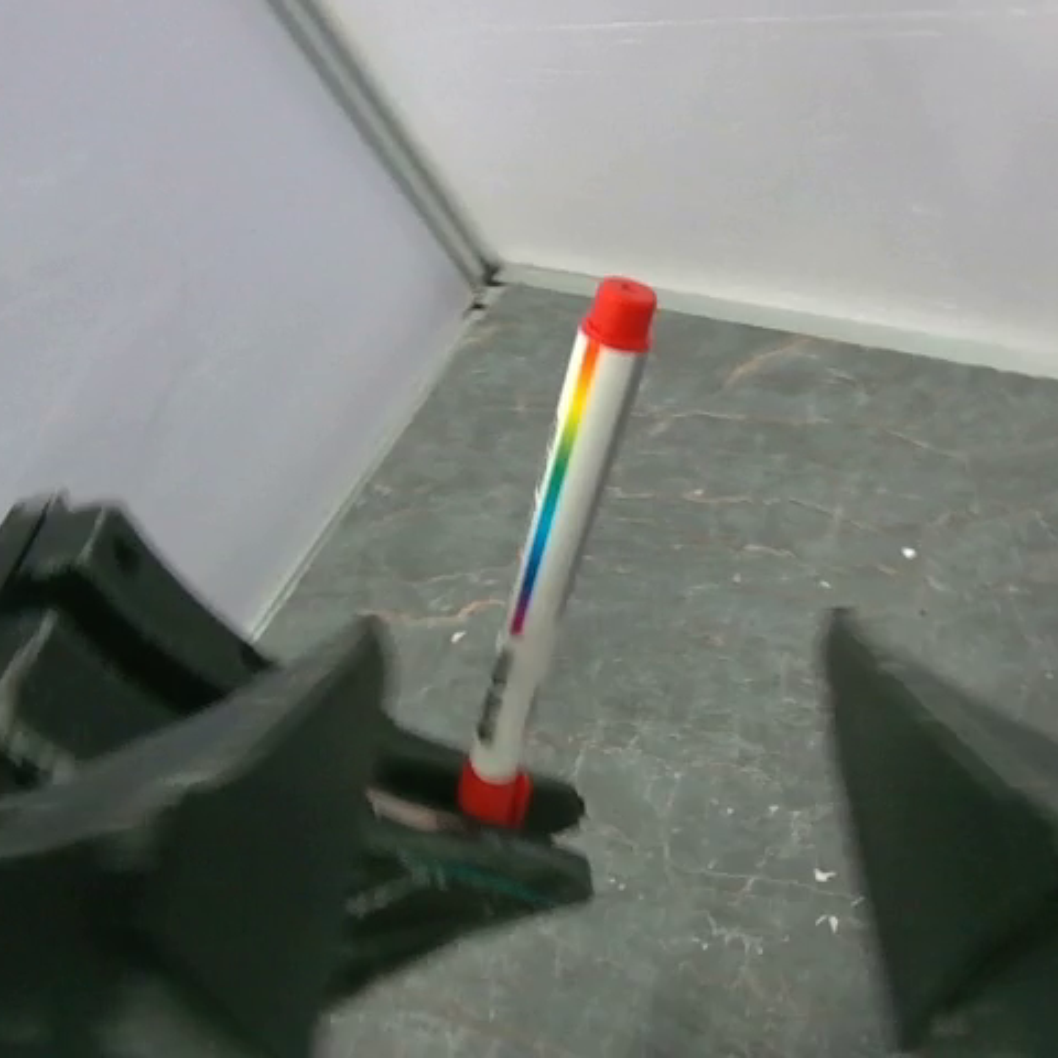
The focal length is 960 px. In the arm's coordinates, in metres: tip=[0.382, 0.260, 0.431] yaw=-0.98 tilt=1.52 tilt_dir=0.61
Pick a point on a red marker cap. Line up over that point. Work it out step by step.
Red marker cap: at (618, 320)
Going straight down, the gripper lands at: (921, 1028)
Gap right in the picture ~ 0.014 m (measured in the arm's xy plane; from this camera angle, the point appears left of the landing spot)
Gap up in the picture ~ 0.034 m
Picture right, in the arm's axes = (cos(yaw), sin(yaw)) = (cos(-0.98), sin(-0.98)) = (0.557, -0.830)
Picture up, in the arm's axes = (-sin(yaw), cos(yaw)) = (0.830, 0.557)
Move = gap right * picture right + gap up * picture up = 0.014 * (0.557, -0.830) + 0.034 * (0.830, 0.557) = (0.036, 0.007) m
New position = tip + move = (0.382, 0.260) + (0.036, 0.007) = (0.418, 0.267) m
Length of the move = sqrt(0.036**2 + 0.007**2) = 0.037 m
Lined up already (within 0.02 m)? 0.037 >= 0.02, so no
